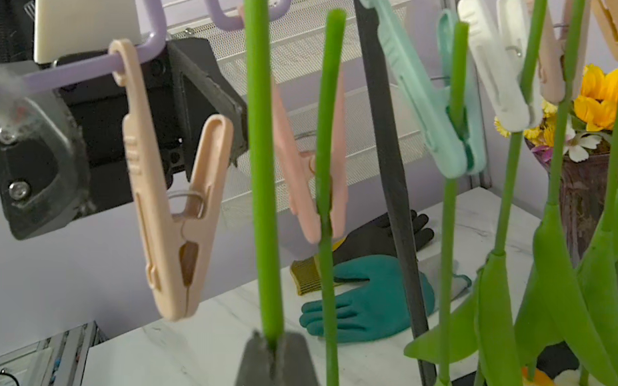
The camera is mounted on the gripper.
Find the distance between the spot at pixel <249, 43> and the spot at pixel <593, 148>. [millimeters] Leave out the unit.
Answer:
423
How far is the spot at pixel <593, 148> from where the picture was taken? [millimeters] Leave out the unit.
Answer:
416
Which is nearer to us in this shot, the spot at pixel <131, 351> or the spot at pixel <249, 43>?
Answer:
spot at pixel <249, 43>
Which is the more distant of the spot at pixel <408, 263> and the spot at pixel <6, 341>?
Answer:
spot at pixel <6, 341>
For this image, is the camera closer to the spot at pixel <262, 135> or not, when compared with the spot at pixel <593, 188>? (yes/no)
Answer:
Yes.
Can you measure the spot at pixel <131, 351> to the spot at pixel <593, 188>? [millimeters] Leave out the unit.
Answer:
618
Give me the direct distance from the spot at pixel <408, 263> to the spot at pixel <6, 341>. [millimeters] Leave out the unit.
Answer:
680
